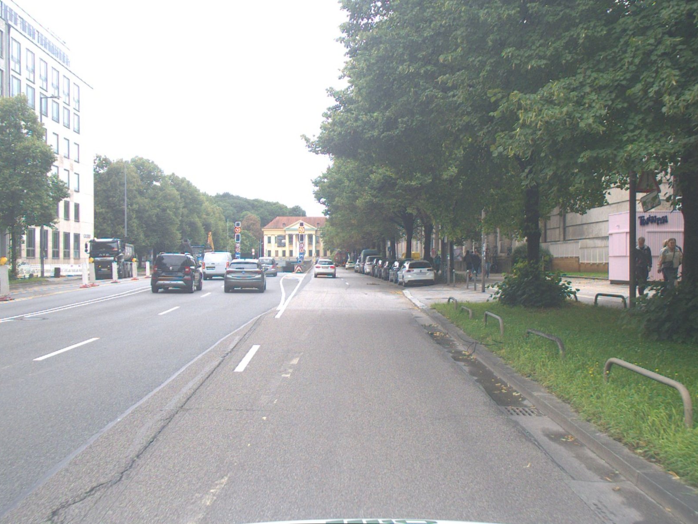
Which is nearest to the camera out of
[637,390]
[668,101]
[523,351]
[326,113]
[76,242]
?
[637,390]

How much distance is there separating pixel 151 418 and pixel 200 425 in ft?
1.86

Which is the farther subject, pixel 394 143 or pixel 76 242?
pixel 76 242

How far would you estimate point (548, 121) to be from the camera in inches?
321

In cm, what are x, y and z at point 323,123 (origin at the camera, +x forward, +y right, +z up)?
(1680, -61, 316)

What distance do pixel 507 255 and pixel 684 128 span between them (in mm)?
54428

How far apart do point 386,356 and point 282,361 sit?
6.05ft

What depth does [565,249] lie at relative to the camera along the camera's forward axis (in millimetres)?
53401

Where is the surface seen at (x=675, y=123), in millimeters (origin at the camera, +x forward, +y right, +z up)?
(8386, 3884, 1564)

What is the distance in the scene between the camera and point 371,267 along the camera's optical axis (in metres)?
71.9

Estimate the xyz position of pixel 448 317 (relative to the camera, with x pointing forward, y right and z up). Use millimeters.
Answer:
(17716, 2502, -1328)

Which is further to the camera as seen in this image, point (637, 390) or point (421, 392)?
point (421, 392)

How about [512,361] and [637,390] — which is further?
[512,361]

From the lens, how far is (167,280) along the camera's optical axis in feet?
95.9

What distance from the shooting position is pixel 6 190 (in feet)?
143

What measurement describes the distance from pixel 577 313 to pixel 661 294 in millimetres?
5144

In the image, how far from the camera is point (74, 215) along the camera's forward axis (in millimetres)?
73621

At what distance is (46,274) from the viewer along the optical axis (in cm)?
6101

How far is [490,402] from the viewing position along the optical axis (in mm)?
7854

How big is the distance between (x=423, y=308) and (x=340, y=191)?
1994cm

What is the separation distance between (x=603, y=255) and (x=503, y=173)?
3068 cm

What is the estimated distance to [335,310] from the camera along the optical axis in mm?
21827

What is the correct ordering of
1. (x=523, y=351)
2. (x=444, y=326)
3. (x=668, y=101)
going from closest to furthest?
1. (x=668, y=101)
2. (x=523, y=351)
3. (x=444, y=326)
